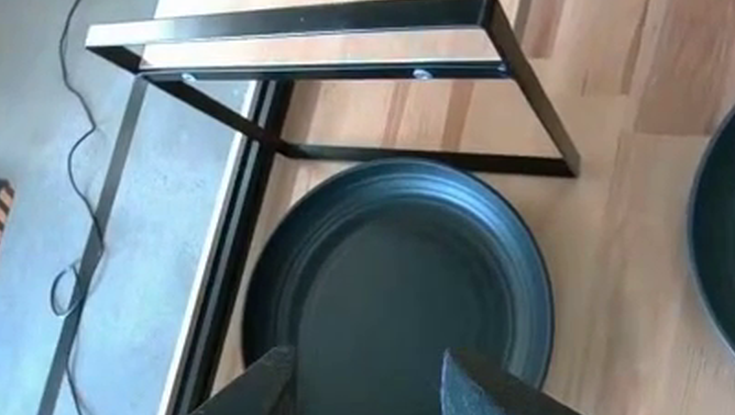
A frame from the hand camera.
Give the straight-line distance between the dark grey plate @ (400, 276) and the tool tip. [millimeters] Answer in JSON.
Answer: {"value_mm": 262}
